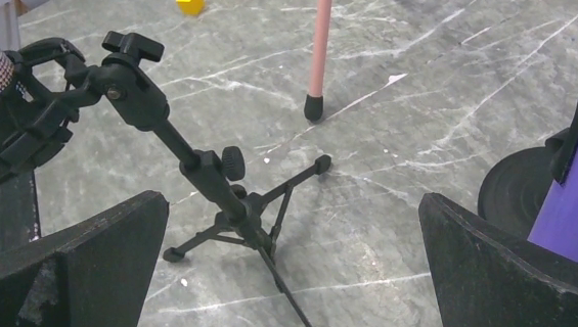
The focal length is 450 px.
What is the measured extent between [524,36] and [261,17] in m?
0.318

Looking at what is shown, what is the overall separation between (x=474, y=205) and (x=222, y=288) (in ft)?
0.769

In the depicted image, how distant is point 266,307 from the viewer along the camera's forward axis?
0.386 meters

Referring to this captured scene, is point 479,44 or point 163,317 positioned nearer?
point 163,317

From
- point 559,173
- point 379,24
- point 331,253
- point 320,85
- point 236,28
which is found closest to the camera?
point 559,173

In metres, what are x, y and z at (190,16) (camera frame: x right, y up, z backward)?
(-0.138, 0.207, -0.622)

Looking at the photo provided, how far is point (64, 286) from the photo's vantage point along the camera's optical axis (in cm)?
9.3

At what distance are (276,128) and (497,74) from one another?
0.236 meters

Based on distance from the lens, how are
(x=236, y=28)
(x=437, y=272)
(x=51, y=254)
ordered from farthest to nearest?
(x=236, y=28) > (x=437, y=272) > (x=51, y=254)

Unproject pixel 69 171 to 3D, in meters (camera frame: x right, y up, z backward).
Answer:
(-0.259, -0.009, -0.533)

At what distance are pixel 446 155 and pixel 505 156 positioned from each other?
51 mm

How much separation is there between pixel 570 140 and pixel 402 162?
0.740ft

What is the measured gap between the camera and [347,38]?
0.521 meters

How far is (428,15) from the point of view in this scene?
0.505 meters

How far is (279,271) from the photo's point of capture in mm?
399

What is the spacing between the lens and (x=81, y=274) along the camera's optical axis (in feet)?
0.327

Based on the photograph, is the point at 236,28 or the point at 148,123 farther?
the point at 236,28

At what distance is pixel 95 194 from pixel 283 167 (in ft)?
0.716

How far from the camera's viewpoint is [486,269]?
0.094 m

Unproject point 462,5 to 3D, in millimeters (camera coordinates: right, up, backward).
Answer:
(202, 183, -499)

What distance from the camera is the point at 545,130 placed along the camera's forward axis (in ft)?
1.300

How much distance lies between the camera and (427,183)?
15.85 inches
